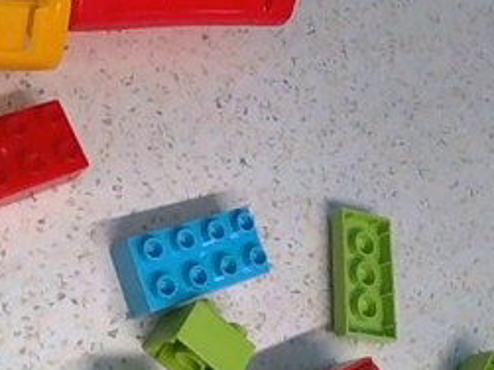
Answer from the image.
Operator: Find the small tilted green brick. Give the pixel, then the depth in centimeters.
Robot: (199, 343), 30.0 centimetres
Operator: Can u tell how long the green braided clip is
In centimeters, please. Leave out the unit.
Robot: Green braided clip not visible
